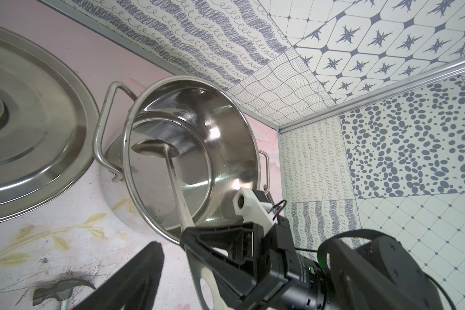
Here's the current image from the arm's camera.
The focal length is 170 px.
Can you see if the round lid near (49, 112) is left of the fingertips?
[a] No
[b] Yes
[b] Yes
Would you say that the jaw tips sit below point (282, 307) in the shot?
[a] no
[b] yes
[a] no
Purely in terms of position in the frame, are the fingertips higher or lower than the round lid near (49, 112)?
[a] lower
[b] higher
[a] lower
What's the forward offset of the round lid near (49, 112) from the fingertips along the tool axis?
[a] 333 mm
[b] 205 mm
[b] 205 mm
